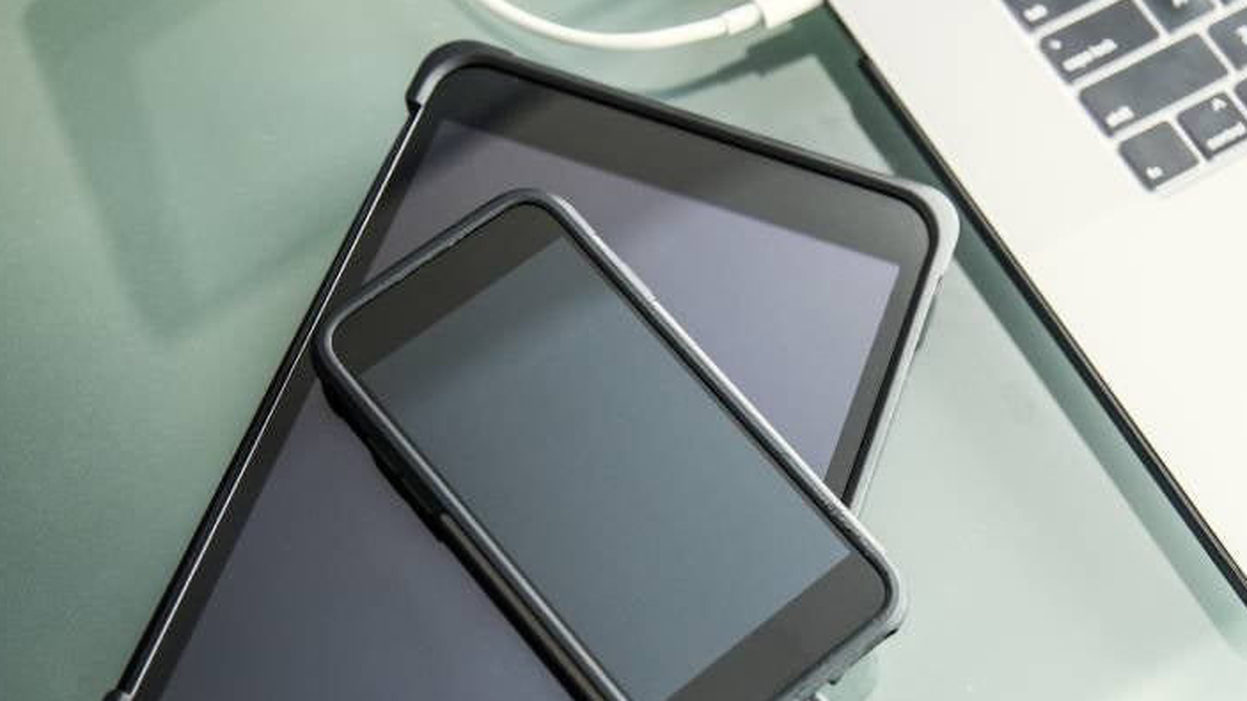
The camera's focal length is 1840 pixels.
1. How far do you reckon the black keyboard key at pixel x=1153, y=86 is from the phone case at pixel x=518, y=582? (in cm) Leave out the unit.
23
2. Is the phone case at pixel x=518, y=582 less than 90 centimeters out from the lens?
Yes
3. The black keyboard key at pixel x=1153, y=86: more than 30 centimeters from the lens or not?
Yes
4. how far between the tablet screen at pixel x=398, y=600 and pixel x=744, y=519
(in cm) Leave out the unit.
9
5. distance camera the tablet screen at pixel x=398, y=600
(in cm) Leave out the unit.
46
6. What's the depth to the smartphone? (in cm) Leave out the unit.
47
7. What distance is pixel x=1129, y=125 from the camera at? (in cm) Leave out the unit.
51
